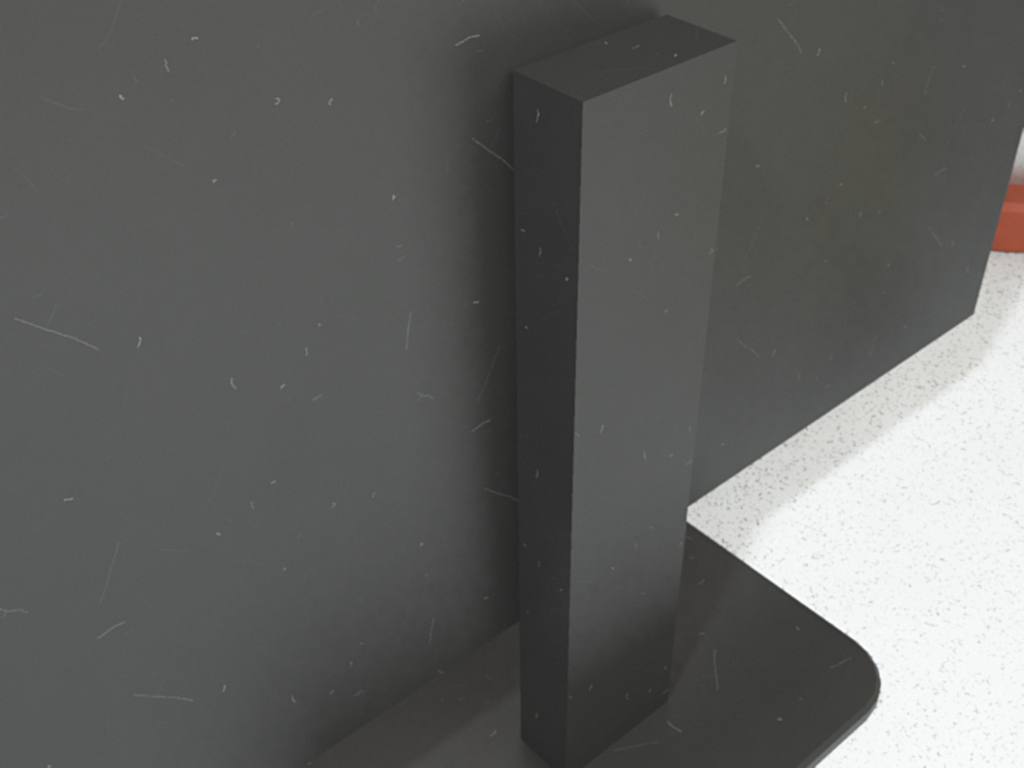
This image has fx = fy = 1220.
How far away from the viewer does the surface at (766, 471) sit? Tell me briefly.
The depth of the surface at (766, 471) is 60 centimeters.
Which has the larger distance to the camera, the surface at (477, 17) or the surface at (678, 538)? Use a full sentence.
Of the pair the surface at (477, 17) and the surface at (678, 538), the one farther out is the surface at (678, 538).
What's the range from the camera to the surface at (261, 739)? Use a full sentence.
The surface at (261, 739) lies at roughly 36 centimeters from the camera.
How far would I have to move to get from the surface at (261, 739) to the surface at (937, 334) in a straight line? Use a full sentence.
The real-world distance between the surface at (261, 739) and the surface at (937, 334) is approximately 36 centimeters.
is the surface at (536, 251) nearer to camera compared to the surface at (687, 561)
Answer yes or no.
yes
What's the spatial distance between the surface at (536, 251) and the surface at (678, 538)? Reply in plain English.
Straight-line distance, the surface at (536, 251) to the surface at (678, 538): 14 centimeters.
